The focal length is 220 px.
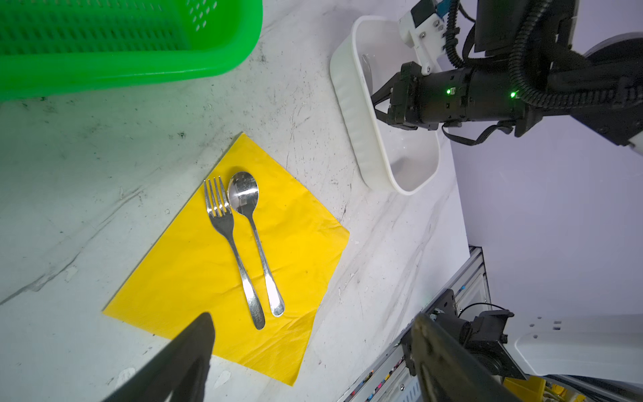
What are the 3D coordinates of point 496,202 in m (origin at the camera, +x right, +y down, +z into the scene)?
(0.477, 0.011, 0.597)

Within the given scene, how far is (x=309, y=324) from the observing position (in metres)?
0.289

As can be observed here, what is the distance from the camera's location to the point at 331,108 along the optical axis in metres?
0.348

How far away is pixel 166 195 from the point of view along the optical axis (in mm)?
216

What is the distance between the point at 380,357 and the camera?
377mm

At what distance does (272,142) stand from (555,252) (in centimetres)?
70.3

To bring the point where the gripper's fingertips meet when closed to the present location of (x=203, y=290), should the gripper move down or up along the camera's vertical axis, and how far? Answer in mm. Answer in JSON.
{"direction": "down", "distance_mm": 36}

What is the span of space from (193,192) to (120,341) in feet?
0.430

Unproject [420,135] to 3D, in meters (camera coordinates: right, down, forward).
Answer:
(0.195, -0.110, 0.424)

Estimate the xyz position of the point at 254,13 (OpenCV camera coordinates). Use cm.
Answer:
(-4.8, -13.3, 17.5)

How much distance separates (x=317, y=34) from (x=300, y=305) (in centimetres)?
36.2

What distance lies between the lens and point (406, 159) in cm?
44.1

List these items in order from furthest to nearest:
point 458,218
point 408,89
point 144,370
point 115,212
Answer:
1. point 458,218
2. point 408,89
3. point 115,212
4. point 144,370

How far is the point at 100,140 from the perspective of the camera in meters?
0.191

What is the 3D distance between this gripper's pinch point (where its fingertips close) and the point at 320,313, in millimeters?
237

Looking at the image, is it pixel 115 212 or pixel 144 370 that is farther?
pixel 115 212

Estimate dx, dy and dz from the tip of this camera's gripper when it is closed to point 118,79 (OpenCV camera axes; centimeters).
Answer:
(-11.0, -11.3, 3.2)

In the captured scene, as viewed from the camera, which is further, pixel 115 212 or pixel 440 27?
pixel 440 27

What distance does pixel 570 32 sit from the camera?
182 mm

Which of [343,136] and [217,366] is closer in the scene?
[217,366]

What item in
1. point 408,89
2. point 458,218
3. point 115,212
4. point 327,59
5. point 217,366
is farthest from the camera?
point 458,218

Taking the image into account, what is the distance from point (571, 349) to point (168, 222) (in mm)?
486

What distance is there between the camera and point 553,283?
0.560m

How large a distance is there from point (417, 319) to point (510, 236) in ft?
2.276

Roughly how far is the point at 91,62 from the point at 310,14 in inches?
12.05

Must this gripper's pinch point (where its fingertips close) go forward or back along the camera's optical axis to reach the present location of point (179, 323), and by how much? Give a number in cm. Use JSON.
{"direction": "forward", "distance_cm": 11.9}

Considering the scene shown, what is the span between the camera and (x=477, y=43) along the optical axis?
0.726ft
